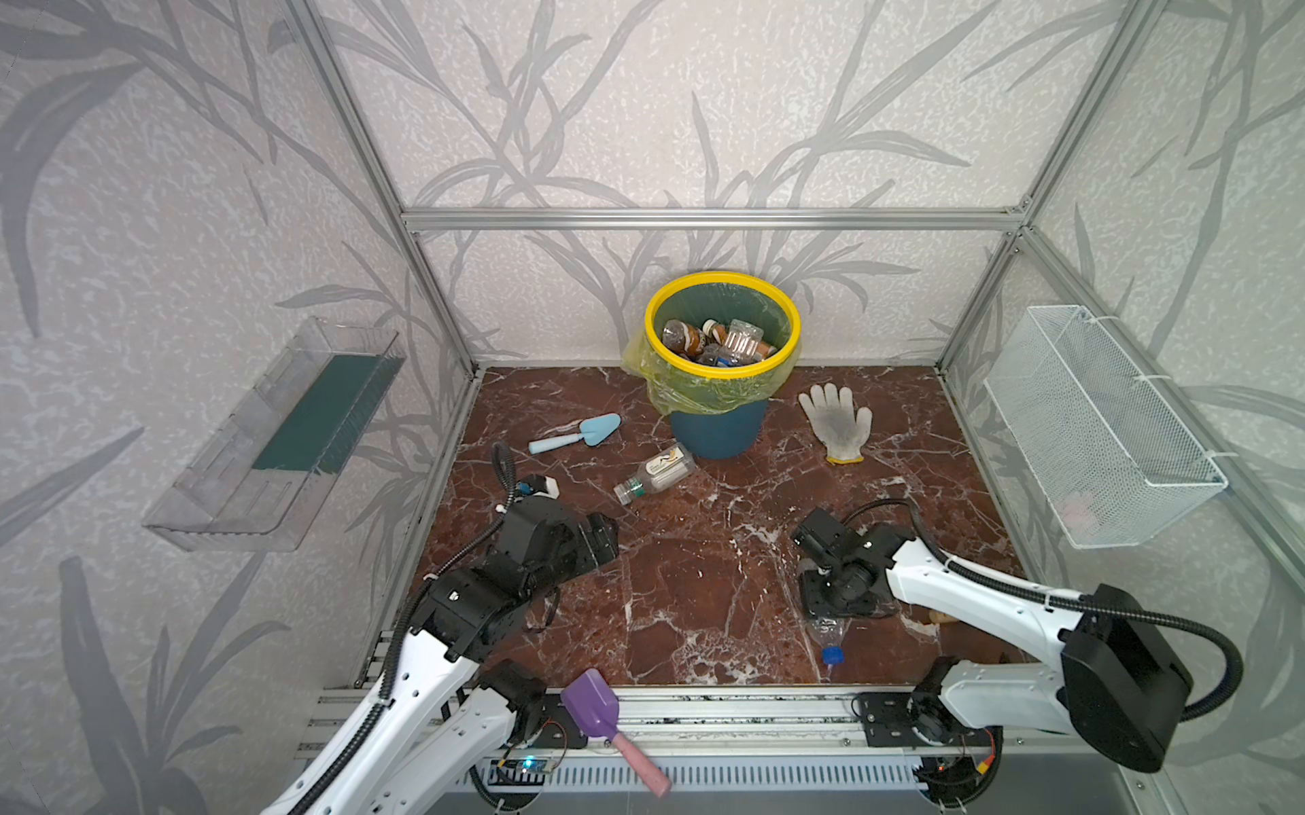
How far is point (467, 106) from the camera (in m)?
0.834
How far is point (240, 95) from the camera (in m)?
0.645
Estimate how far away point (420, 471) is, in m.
1.068
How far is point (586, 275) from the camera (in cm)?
108.9
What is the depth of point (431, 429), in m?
1.123
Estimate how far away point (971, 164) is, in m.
0.917
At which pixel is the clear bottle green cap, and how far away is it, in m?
(656, 471), 0.984 m
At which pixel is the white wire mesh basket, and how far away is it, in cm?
(1104, 479), 78.5 cm
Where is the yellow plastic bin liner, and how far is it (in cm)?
(673, 390), 88.0 cm
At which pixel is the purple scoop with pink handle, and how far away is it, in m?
(587, 697), 0.758 m
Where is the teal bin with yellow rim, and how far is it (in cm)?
(720, 436), 110.5 cm
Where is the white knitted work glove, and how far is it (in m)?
(844, 428), 1.105 m
